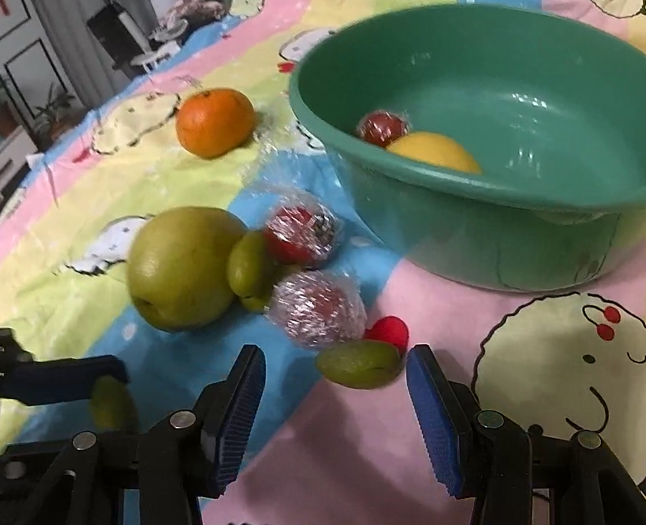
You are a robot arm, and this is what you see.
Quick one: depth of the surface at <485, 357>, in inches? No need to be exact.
5

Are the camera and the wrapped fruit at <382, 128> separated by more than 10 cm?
yes

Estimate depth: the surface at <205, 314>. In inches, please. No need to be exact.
6

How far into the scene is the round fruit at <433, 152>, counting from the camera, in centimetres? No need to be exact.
13

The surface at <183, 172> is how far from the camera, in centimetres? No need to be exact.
25

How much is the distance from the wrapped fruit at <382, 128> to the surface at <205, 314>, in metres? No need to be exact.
0.14

